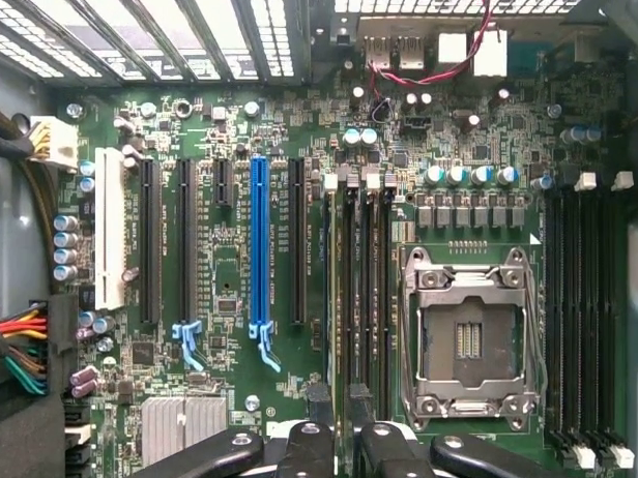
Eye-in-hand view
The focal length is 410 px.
[INFO] the surface at column 486, row 185 distance from the motherboard at column 248, row 113: 14.1 centimetres
[INFO] the surface at column 121, row 159 distance from viewpoint: 22.4 centimetres
[INFO] distance camera to the motherboard at column 248, row 113: 23.0 centimetres
[INFO] the surface at column 68, row 241 depth: 22.4 centimetres
[INFO] direct distance the surface at column 68, row 241–the surface at column 319, row 329: 14.8 centimetres
[INFO] the surface at column 310, row 83 depth value: 23.1 centimetres
[INFO] the surface at column 50, row 285 camera distance: 22.9 centimetres
